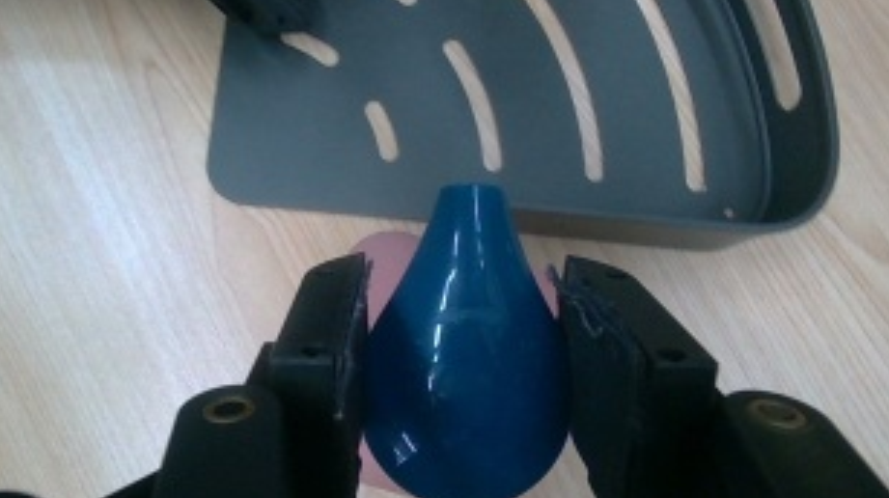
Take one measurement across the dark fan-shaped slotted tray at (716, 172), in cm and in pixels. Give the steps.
True size ≈ 22.1 cm
Opposite edges: (218, 89), (829, 89)
Apparent size = 829 − 218 = 611 px
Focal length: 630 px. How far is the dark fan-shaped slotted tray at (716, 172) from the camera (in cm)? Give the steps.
Depth = focal length × true size ÷ apparent size = 630 × 22.1 ÷ 611 = 22.8 cm
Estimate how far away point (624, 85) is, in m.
0.250
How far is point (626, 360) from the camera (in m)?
0.080
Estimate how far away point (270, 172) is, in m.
0.243
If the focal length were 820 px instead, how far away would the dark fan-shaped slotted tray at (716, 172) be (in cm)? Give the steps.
Depth = focal length × true size ÷ apparent size = 820 × 22.1 ÷ 611 = 29.7 cm
